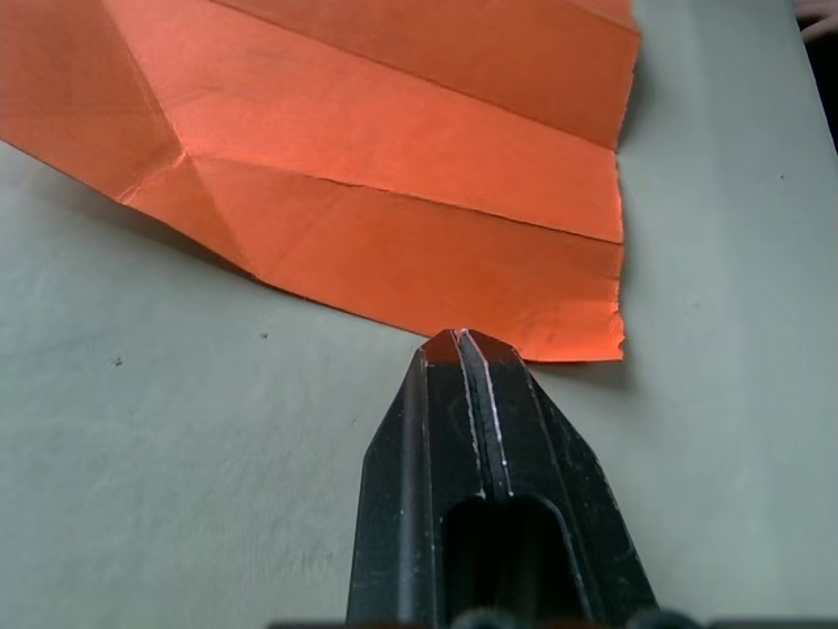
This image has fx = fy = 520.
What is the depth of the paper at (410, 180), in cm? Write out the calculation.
Actual size ≈ 12.8 cm
Opposite edges: (80, 180), (617, 180)
Apparent size = 617 - 80 = 537 px
Depth = focal length · actual size / apparent size = 520 · 12.8 / 537 = 12.4 cm
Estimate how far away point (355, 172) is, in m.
0.110
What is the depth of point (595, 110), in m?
0.149
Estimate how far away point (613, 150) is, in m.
0.150
